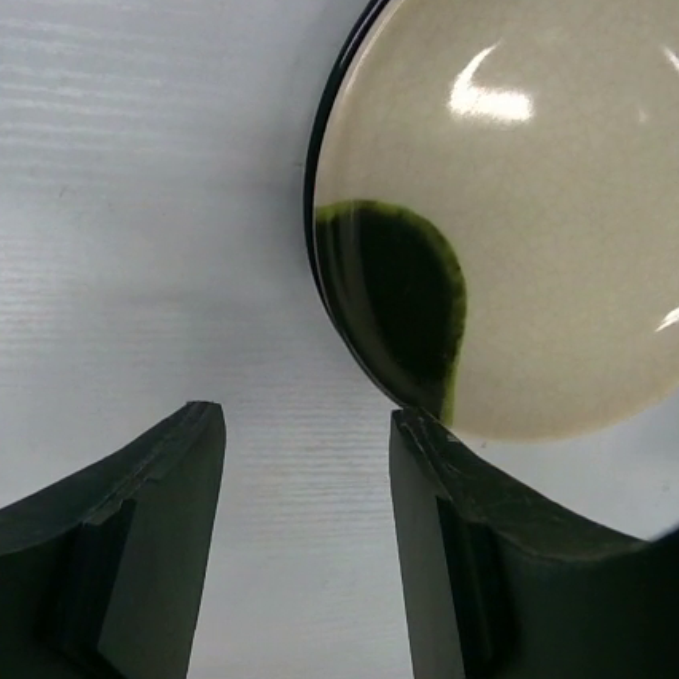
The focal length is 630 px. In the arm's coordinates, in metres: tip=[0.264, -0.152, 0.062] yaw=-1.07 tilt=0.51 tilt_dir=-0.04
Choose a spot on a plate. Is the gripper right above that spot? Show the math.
Plate: pixel (588, 193)
Where the gripper would land: (268, 341)
Gap right in the picture: about 0.100 m
Gap up in the picture: about 0.039 m
Picture right, in the arm's axes = (cos(yaw), sin(yaw)) = (cos(-1.07), sin(-1.07)) = (0.480, -0.877)
Picture up, in the arm's axes = (-sin(yaw), cos(yaw)) = (0.877, 0.480)
Move = gap right * picture right + gap up * picture up = 0.100 * (0.480, -0.877) + 0.039 * (0.877, 0.480) = (0.082, -0.069) m
Target = tip + move = (0.264, -0.152) + (0.082, -0.069) = (0.346, -0.221) m
Distance to move = sqrt(0.082^2 + (-0.069)^2) = 0.107 m
Lined up (within 0.02 m)? 0.107 >= 0.02, so no
